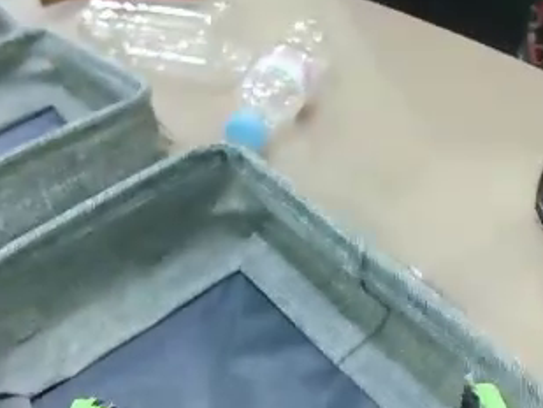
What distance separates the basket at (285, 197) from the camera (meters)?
Estimated at 0.365 meters.
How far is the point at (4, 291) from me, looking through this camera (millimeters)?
The camera is 370 millimeters from the point at (4, 291).
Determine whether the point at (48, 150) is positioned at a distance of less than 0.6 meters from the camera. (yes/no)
yes
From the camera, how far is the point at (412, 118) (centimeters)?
Somewhere near 53.2 centimeters.
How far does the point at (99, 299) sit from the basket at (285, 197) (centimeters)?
roughly 14.7 centimeters
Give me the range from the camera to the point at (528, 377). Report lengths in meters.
The depth is 0.244 meters.
